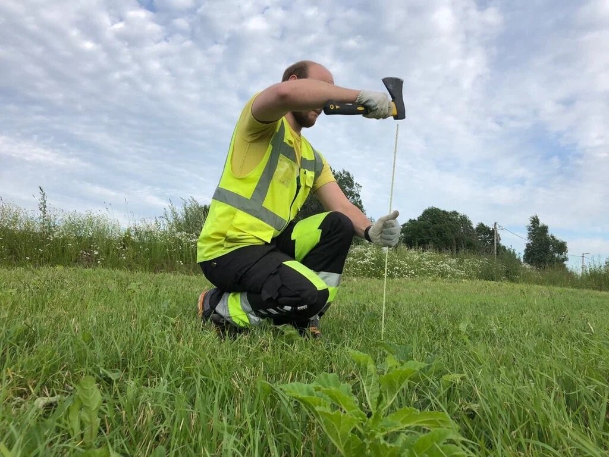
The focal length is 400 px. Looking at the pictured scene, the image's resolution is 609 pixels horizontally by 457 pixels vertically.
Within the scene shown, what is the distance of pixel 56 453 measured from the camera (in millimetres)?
865

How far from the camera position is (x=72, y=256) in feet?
21.0

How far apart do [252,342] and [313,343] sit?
0.28 m

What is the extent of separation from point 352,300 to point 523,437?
8.95 feet

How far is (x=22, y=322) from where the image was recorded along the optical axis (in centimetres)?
164

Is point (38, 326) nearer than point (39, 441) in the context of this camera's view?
No

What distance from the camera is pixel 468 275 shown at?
12.8 metres

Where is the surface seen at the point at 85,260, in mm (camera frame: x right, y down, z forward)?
(-3540, 515, 6496)

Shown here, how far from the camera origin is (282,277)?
83.0 inches

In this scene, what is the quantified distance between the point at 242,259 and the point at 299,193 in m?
0.66

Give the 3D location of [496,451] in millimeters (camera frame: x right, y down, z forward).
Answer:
(425, 493, 885)

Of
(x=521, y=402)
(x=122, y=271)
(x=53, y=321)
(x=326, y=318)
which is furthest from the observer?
(x=122, y=271)

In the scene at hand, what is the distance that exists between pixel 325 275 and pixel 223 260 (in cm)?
60

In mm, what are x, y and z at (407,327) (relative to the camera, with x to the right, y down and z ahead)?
(568, 548, 2219)

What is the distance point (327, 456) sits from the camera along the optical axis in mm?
885

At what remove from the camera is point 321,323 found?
2508mm

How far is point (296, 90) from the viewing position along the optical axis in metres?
1.90

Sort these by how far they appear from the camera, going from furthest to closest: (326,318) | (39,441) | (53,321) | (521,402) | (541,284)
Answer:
(541,284), (326,318), (53,321), (521,402), (39,441)

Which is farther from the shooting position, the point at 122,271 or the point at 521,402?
the point at 122,271

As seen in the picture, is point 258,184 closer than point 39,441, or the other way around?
point 39,441

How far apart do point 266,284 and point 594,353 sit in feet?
4.73

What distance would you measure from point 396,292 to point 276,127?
10.9 ft

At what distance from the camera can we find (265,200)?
2281 mm
